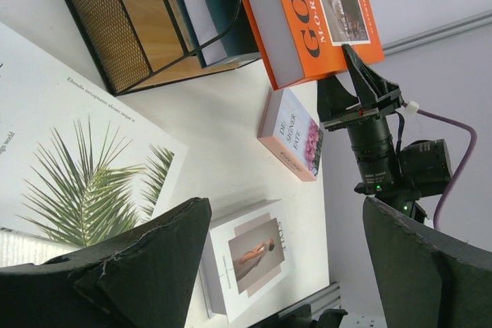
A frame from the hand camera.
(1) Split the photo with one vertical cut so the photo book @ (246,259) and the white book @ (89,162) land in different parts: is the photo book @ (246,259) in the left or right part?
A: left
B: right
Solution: B
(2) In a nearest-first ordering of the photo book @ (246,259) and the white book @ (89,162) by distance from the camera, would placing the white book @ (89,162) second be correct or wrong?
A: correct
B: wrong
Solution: B
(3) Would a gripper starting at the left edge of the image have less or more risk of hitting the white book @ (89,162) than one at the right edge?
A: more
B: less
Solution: A
